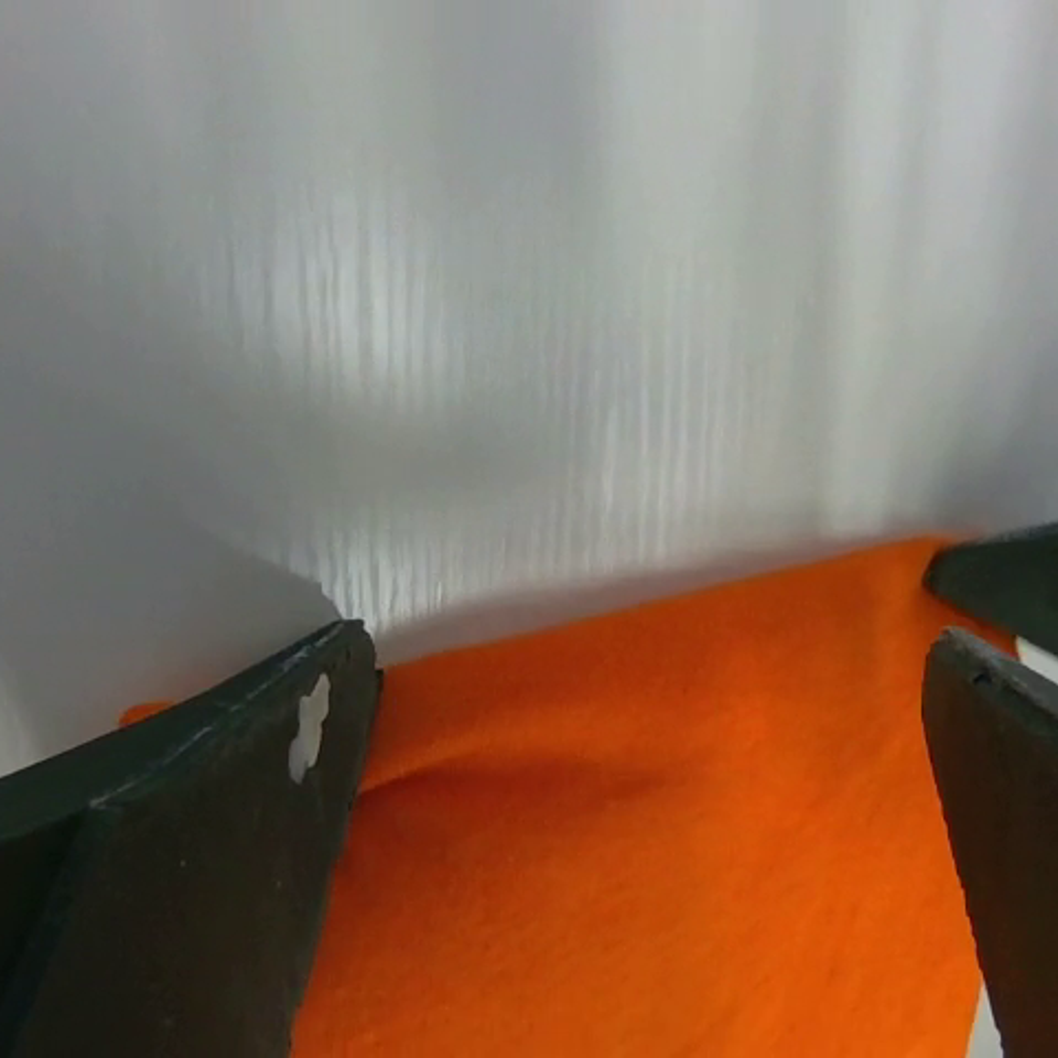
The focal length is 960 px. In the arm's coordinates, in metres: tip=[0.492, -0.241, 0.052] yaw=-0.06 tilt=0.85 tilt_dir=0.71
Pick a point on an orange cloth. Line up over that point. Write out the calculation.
Orange cloth: pixel (644, 871)
Going straight down, the gripper lands at: (529, 594)
Error right in the picture ≈ 0.021 m
Error up in the picture ≈ -0.067 m
Picture right, in the arm's axes = (cos(yaw), sin(yaw)) = (cos(-0.06), sin(-0.06)) = (0.998, -0.060)
Picture up, in the arm's axes = (-sin(yaw), cos(yaw)) = (0.060, 0.998)
Move = error right * picture right + error up * picture up = 0.021 * (0.998, -0.060) + (-0.067) * (0.060, 0.998) = (0.017, -0.068) m
Target = tip + move = (0.492, -0.241) + (0.017, -0.068) = (0.509, -0.309) m
Distance to move = sqrt(0.017^2 + (-0.068)^2) = 0.070 m
Already lined up (within 0.02 m)? 0.070 >= 0.02, so no
